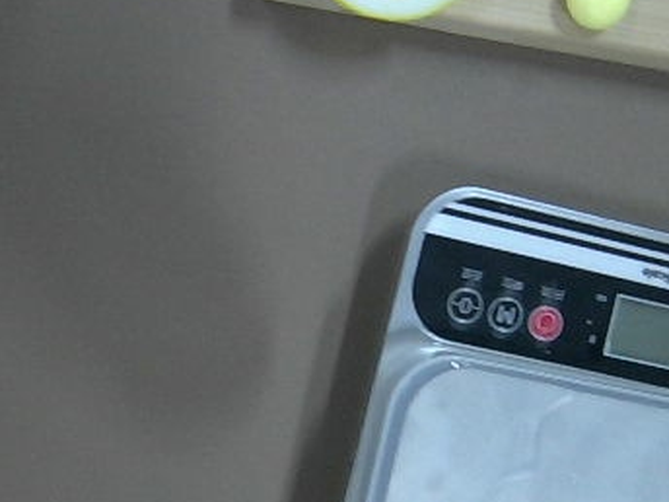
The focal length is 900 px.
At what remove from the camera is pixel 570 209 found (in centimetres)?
33.8

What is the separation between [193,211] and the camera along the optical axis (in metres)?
0.303

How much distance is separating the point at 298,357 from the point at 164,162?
0.265 feet

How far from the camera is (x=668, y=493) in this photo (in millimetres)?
308

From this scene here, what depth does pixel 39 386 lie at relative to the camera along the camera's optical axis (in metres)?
0.291

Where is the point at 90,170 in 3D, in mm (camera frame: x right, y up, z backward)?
(-80, 27, -294)

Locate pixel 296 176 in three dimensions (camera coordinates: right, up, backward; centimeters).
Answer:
(-1.3, 2.5, -31.2)

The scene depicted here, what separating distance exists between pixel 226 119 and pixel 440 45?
79mm

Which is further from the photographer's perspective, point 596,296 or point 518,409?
point 596,296

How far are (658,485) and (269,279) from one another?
14.5 centimetres

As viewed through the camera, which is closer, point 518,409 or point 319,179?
point 518,409

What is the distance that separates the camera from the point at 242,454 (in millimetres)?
309

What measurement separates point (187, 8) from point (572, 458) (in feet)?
0.633

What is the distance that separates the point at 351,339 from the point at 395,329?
0.024 metres

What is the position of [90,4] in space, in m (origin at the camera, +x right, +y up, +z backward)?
(-0.079, 0.080, -0.293)

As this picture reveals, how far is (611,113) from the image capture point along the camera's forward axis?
34.0 centimetres

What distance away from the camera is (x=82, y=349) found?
29.5 cm

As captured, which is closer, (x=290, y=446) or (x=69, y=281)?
(x=69, y=281)

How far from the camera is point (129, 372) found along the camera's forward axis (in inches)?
11.77

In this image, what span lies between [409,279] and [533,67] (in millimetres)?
92

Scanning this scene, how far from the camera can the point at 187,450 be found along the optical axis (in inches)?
11.99
